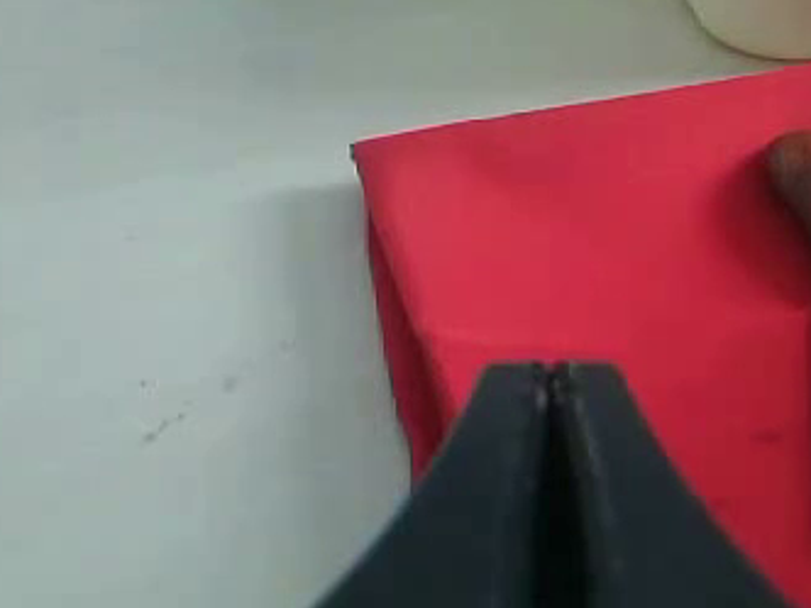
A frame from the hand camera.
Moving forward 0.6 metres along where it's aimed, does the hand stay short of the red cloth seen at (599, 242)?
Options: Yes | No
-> No
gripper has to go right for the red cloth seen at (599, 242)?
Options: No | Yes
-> Yes
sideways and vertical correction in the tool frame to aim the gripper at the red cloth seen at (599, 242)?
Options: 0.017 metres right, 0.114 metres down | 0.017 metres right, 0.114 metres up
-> 0.017 metres right, 0.114 metres down
